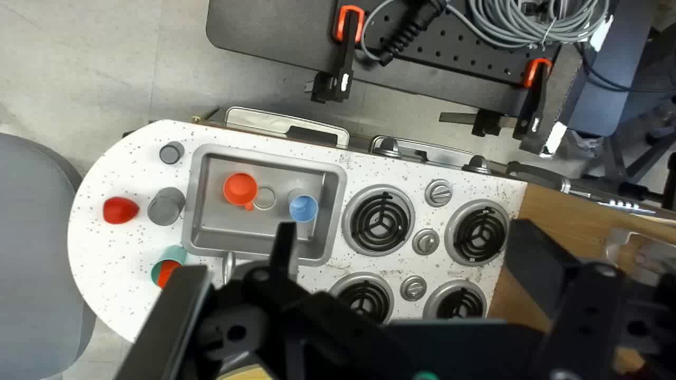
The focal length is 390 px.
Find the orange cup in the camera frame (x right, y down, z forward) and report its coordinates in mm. (-160, -1, 643)
